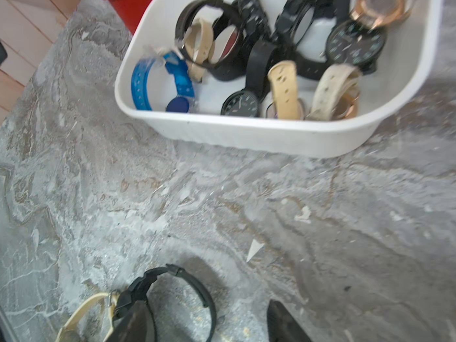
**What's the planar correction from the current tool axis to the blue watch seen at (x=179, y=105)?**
3.4 cm left, 5.8 cm up

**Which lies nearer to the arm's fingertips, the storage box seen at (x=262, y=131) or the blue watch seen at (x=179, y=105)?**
The storage box

